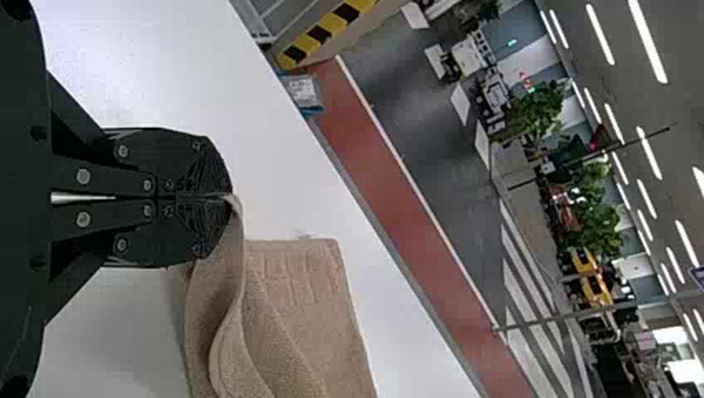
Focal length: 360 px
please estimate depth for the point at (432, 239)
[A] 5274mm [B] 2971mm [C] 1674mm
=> B
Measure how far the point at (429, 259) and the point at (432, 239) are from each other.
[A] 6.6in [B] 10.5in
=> B
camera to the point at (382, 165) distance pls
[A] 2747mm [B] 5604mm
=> A
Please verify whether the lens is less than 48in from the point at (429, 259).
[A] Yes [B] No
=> B
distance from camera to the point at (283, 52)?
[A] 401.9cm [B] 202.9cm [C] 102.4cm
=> B
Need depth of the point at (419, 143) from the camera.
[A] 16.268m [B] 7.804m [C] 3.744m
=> C
